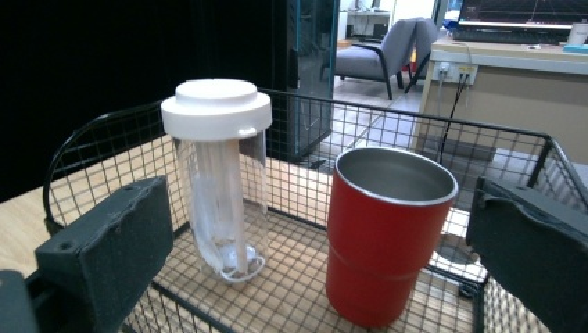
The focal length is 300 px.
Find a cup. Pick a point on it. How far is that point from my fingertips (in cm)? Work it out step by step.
Where the fingertips would meet: pixel (317, 183), depth ~ 11.2 cm
Cup: pixel (394, 189), depth ~ 25.9 cm
Forward = object depth - fingertip depth = 25.9 - 11.2 = 14.7 cm
Right of the fingertips ~ 7.8 cm
Down from the fingertips ~ 1.3 cm
Straight-line distance = sqrt(forward**2 + right**2 + down**2) = sqrt(14.7**2 + 7.8**2 + 1.3**2) = 16.7 cm
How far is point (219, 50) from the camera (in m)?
1.408
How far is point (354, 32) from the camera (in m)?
4.877
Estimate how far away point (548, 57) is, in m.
1.147
